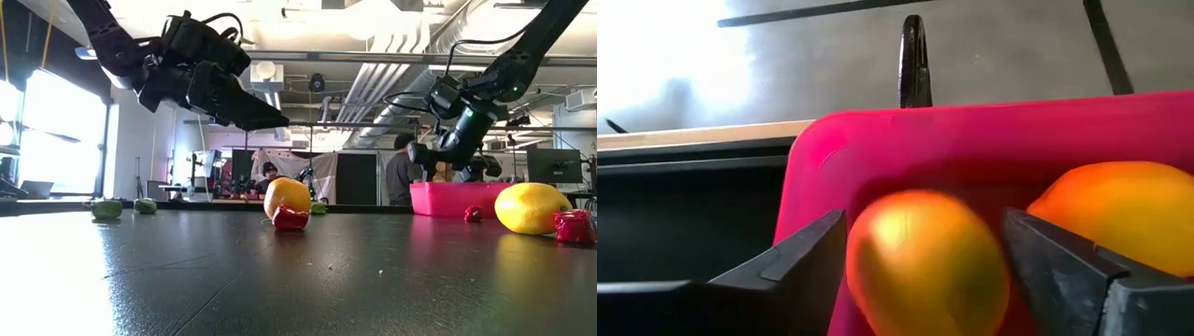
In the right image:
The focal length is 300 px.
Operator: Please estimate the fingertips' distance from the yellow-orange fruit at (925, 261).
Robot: About 1.7cm from the yellow-orange fruit at (925, 261).
